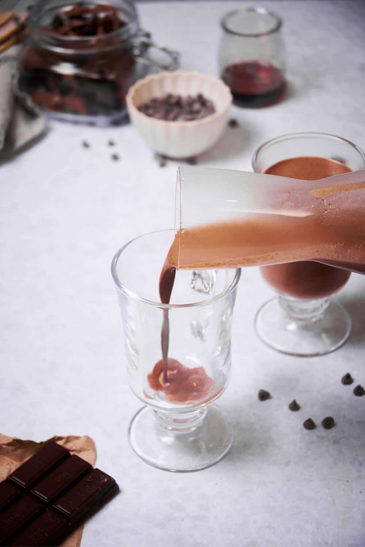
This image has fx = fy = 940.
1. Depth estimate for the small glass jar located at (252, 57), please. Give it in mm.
Approx. 863 mm.
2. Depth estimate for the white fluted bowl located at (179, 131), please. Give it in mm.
Approx. 785 mm.
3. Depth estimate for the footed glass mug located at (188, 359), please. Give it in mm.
Approx. 611 mm.
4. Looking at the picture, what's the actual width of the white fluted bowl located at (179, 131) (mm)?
Approx. 86 mm.
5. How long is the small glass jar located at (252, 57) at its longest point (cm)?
Approx. 9.2 cm.
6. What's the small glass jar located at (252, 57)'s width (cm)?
Approx. 5.9 cm.
